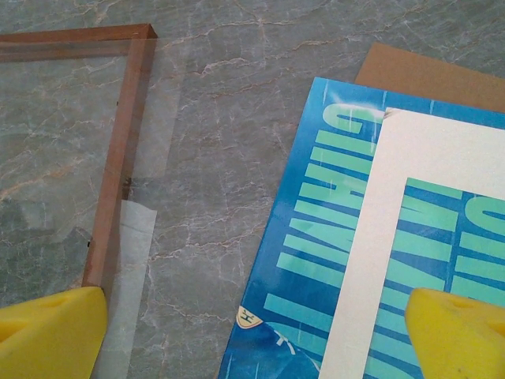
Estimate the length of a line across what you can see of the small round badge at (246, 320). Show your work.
Physical span ~ 1.5 cm
Opposite edges: (237, 314), (255, 326)
Span in pixels = sqrt((255 - 237)**2 + (326 - 314)**2) = 22 px
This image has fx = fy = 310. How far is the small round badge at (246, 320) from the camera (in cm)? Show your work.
Distance = focal length * physical span / span in pixels = 310 * 1.5 / 22 = 21.1 cm
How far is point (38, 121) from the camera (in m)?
0.285
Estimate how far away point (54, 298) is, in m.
0.083
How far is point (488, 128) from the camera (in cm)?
21.4
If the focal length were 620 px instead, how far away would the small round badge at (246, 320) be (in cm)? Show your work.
Distance = focal length * physical span / span in pixels = 620 * 1.5 / 22 = 42.3 cm
